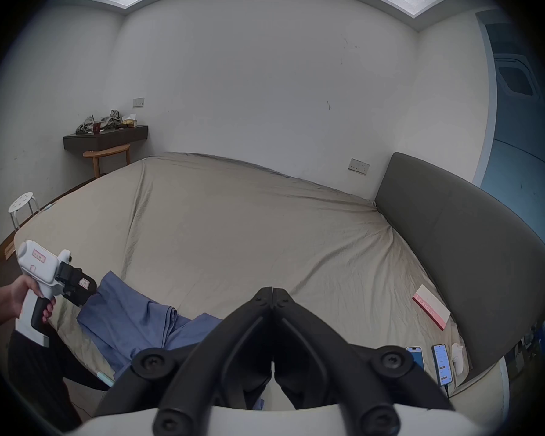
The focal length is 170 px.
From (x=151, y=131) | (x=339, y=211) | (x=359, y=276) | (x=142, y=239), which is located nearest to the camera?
(x=142, y=239)

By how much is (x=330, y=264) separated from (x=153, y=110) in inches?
75.65

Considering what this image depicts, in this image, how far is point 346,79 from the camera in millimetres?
988

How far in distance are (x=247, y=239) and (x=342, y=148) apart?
1.13 metres

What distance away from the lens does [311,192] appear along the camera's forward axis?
118.0cm

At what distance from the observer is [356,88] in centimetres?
101.0

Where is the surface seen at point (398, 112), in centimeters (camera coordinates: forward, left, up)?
(103.5, -106.4, 88.6)

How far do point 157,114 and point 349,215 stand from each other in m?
1.87

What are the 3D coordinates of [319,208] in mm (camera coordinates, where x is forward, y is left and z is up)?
(988, -271, 57)

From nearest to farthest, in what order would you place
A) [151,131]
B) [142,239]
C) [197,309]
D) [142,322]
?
[142,322] → [197,309] → [142,239] → [151,131]

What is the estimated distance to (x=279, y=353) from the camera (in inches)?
3.18

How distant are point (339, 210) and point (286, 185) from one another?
0.40 m

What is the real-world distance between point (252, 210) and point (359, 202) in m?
0.93

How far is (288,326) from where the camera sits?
7.2cm

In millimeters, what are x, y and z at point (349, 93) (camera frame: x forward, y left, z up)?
(1043, -600, 972)

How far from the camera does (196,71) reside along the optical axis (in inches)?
40.96

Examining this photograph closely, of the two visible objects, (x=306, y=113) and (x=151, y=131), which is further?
(x=151, y=131)

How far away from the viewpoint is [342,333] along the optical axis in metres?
0.36

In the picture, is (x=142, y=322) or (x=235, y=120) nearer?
(x=142, y=322)

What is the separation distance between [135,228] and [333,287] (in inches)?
27.66

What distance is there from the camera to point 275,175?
4.407ft

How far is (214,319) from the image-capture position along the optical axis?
13.20 inches

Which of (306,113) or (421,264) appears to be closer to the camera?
(421,264)
